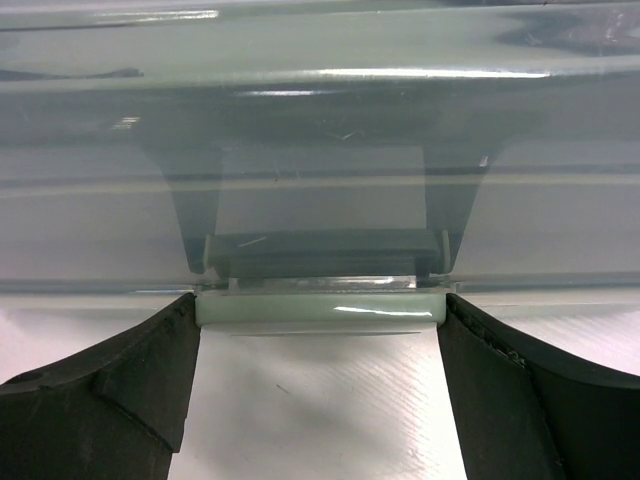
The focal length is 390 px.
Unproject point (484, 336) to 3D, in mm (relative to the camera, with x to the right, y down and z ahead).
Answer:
(43, 25, 103)

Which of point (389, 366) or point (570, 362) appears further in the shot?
point (389, 366)

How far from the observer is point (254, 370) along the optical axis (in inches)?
9.77

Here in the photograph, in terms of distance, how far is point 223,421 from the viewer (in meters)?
0.24

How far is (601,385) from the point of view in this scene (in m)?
0.06

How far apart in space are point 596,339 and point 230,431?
0.23 metres

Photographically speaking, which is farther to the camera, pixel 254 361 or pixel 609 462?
pixel 254 361

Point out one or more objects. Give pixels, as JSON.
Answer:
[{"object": "pale green latch", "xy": [318, 311]}]

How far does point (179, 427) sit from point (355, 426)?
141 mm

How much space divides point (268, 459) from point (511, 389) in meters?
0.19

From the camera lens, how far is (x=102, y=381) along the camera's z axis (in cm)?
7.8

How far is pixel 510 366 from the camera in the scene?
0.288ft

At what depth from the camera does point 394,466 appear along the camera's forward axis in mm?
225

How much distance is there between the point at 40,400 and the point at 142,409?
0.04 m

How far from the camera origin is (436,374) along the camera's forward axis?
24.2cm

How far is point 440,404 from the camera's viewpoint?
23.5 centimetres

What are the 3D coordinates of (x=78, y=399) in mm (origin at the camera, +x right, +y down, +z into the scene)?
(-44, 29, 71)
